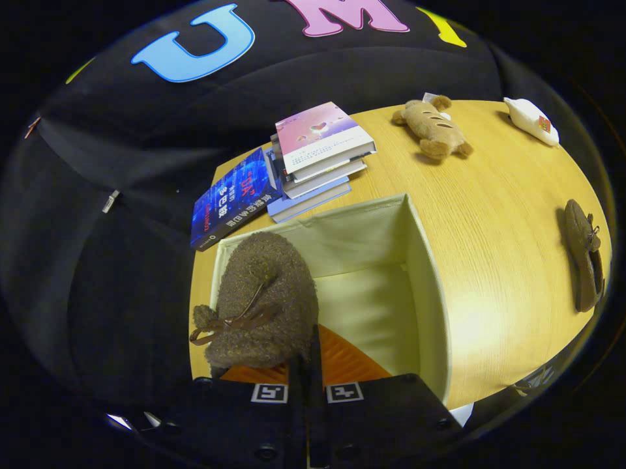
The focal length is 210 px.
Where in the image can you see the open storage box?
[428,292]

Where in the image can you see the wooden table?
(503, 215)

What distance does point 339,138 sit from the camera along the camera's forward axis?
345 mm

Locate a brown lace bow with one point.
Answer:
(230,322)

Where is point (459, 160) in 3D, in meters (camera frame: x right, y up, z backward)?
(0.305, 0.180, -0.343)

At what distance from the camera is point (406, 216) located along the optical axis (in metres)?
0.182

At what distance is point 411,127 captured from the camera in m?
0.395

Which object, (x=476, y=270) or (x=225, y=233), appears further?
(x=225, y=233)

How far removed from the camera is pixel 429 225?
1.023ft

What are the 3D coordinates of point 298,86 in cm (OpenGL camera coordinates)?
(-3.7, 49.0, -47.0)

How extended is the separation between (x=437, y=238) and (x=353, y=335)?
0.687 ft

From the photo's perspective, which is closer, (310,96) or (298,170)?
(298,170)

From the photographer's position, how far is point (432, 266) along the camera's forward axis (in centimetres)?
13.4

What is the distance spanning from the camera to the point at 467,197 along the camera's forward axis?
0.995 ft

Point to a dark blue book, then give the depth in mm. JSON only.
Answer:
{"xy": [233, 198], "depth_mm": 447}

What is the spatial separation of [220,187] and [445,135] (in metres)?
0.545

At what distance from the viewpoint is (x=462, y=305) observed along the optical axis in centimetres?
22.7

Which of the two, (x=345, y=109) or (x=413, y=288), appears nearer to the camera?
(x=413, y=288)

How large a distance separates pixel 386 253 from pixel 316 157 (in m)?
0.212

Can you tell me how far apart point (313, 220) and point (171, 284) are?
0.770 meters

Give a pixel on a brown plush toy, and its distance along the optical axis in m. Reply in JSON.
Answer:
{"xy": [432, 127], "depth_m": 0.328}

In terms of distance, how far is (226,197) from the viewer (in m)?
0.471
